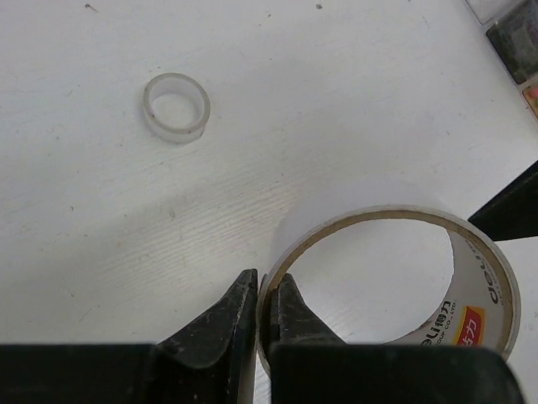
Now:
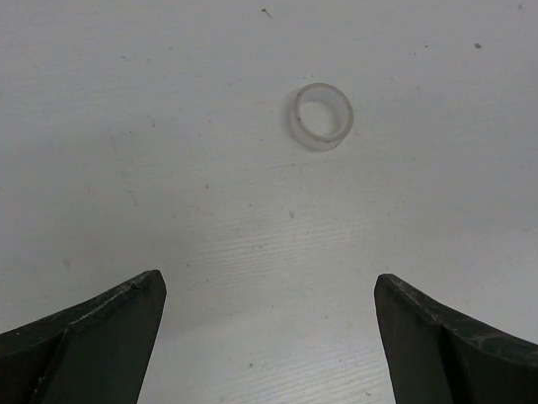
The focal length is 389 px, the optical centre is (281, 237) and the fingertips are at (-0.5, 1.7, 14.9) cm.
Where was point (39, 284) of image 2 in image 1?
out of view
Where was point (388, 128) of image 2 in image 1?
[250, 105]
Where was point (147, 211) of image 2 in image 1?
[9, 251]
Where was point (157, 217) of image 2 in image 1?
[22, 254]
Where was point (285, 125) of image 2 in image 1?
[142, 123]
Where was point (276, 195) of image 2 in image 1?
[151, 198]
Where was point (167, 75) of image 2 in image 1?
out of view
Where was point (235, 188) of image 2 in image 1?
[104, 202]
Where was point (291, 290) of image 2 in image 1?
[192, 290]
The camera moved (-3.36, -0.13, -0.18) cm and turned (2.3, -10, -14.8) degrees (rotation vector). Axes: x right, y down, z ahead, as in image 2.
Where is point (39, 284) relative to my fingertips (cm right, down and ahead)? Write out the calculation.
Match in image 1: out of view, so can't triangulate
Depth ~ 26.6 cm
Right of the camera ~ -16.8 cm
Down from the camera ~ 3.3 cm
From the fingertips = (right, down, depth) - fingertips = (-16.8, 3.3, 26.6) - (-0.5, 1.7, 14.9) = (-16.3, 1.6, 11.7) cm
If I closed now, would that point be between the fingertips? no
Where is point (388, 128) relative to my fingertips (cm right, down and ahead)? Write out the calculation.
Match in image 1: (250, 105)
Lens distortion: small
Without the rotation = (250, 105) rotated by (-2.3, 10, 14.8) degrees = (350, 126)
Disparity in x = 350 - 388 = -38 px
Pixels from centre = 350 - 281 = 69 px
Depth = (focal length * move right - pixels from centre * move ahead) / disparity = (389 * (-3.36) - 69 * (-0.18)) / (-38) = (-1307.04 - (-12.42)) / (-38) = -1294.62 / (-38) = 34.1 cm
Right of the camera = (x - centre x) * depth / focal length = (388 - 281) * 34.1 / 389 = 9.4 cm
Down from the camera = (y - centre y) * depth / focal length = (128 - 237) * 34.1 / 389 = -9.6 cm
From the fingertips = (right, down, depth) - fingertips = (9.4, -9.6, 34.1) - (-0.5, 1.7, 14.9) = (9.9, -11.3, 19.2) cm
If I closed now, would that point be between the fingertips? no
